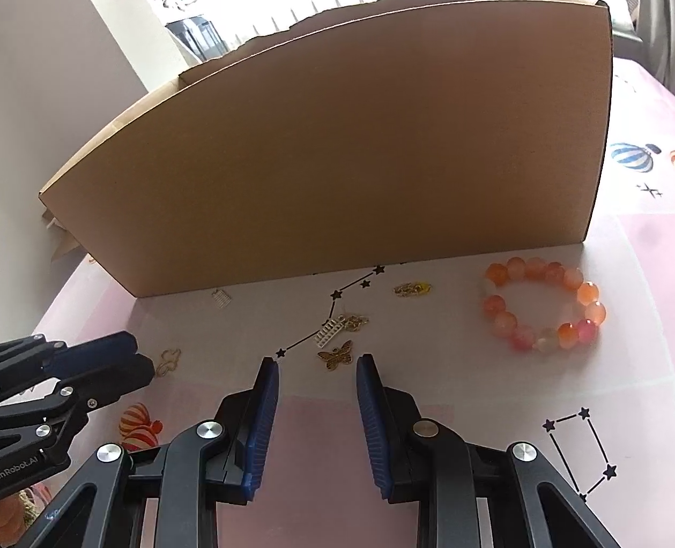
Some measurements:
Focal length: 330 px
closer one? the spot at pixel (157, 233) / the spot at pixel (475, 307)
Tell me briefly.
The spot at pixel (475, 307) is closer.

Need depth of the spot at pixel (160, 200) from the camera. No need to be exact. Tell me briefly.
Estimated at 8 inches.

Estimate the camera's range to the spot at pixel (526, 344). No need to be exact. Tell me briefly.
Looks like 6 inches.

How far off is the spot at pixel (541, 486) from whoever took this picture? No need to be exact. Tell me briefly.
Roughly 2 inches.

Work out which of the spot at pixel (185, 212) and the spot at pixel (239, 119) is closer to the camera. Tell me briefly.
It's the spot at pixel (239, 119).

